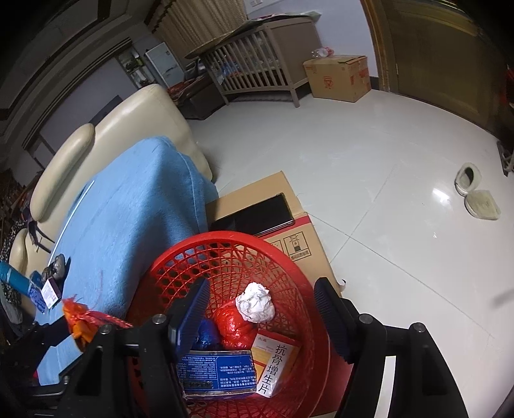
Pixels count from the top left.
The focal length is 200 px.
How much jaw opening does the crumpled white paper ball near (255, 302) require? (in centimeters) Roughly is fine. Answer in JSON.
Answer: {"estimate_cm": 5}
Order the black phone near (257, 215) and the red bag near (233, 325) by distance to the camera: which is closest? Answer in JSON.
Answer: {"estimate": "red bag"}
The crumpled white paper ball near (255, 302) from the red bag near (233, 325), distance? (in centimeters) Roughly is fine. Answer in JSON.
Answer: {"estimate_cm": 5}
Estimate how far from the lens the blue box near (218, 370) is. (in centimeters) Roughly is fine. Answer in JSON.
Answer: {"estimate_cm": 17}
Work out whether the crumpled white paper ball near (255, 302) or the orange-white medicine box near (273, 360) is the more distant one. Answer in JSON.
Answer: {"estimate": "crumpled white paper ball"}
